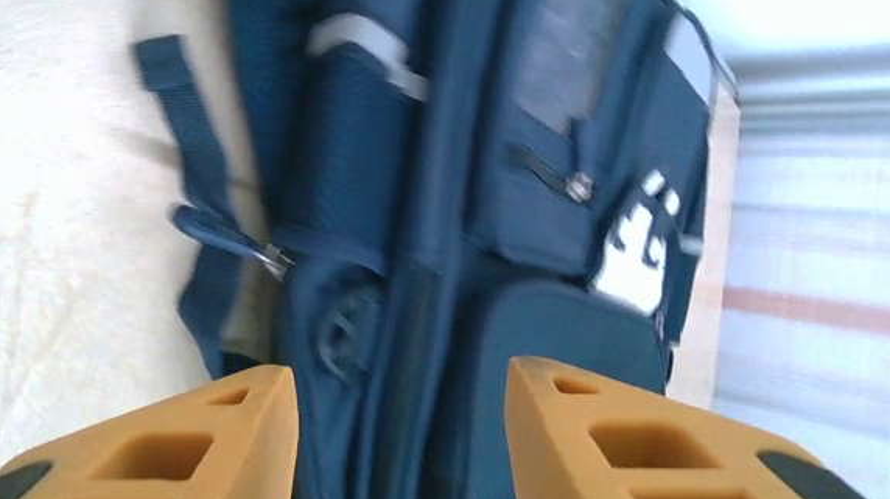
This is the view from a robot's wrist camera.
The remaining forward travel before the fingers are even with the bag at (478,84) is 0.164 metres.
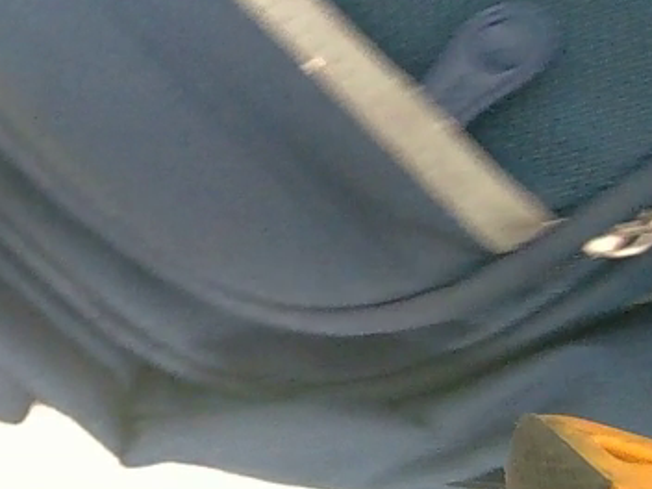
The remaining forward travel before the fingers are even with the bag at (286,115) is 0.047 metres.
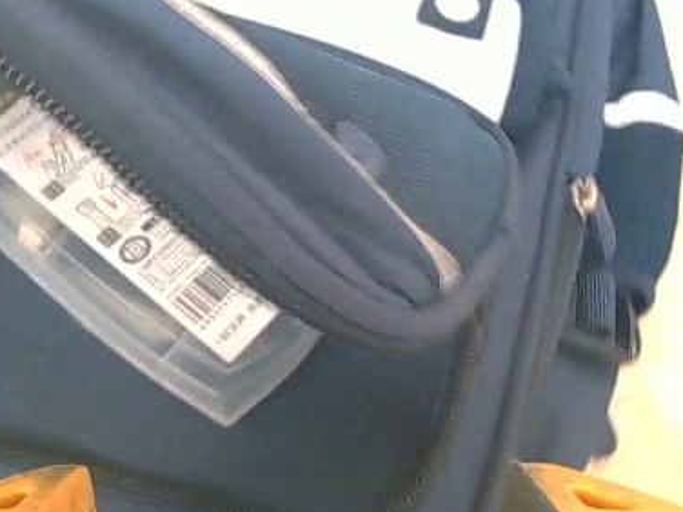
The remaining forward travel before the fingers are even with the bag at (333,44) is 0.171 metres.
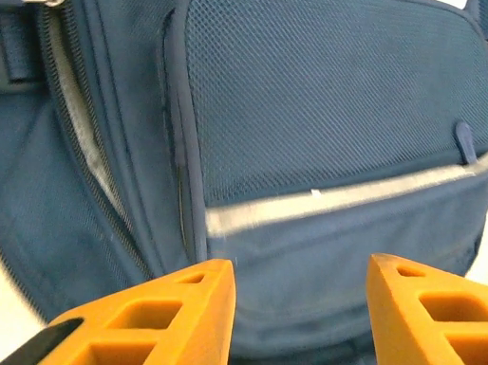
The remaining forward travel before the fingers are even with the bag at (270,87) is 0.071 metres.
